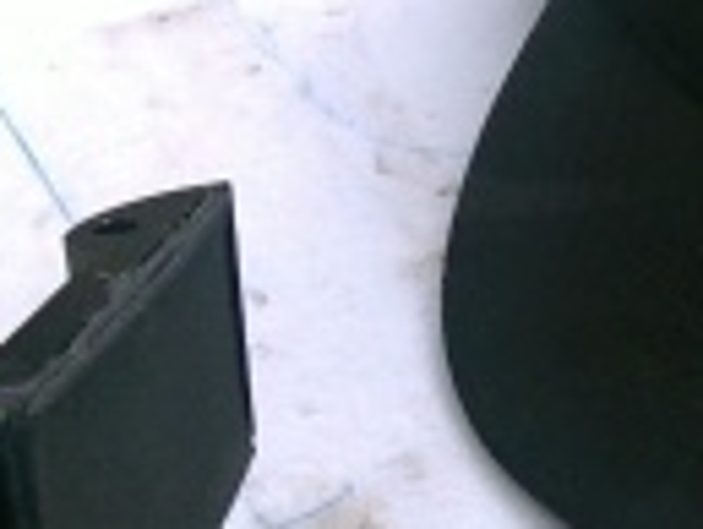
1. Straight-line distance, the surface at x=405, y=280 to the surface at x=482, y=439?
3.9 cm.
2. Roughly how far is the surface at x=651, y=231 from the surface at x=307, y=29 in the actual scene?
10.2 cm.
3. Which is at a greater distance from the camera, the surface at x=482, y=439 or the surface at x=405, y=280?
The surface at x=405, y=280.
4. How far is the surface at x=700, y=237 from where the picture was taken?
20.9 cm.
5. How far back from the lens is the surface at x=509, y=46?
26.5 cm.
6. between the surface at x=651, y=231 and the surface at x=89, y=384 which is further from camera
The surface at x=651, y=231.
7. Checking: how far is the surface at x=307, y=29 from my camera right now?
27.5 cm.
